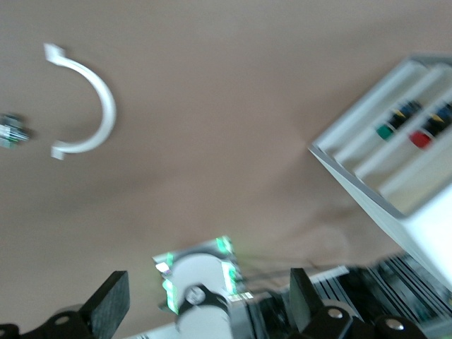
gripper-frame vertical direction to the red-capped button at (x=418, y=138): up
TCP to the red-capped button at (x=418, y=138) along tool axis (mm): 291
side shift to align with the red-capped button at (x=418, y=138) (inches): right 13
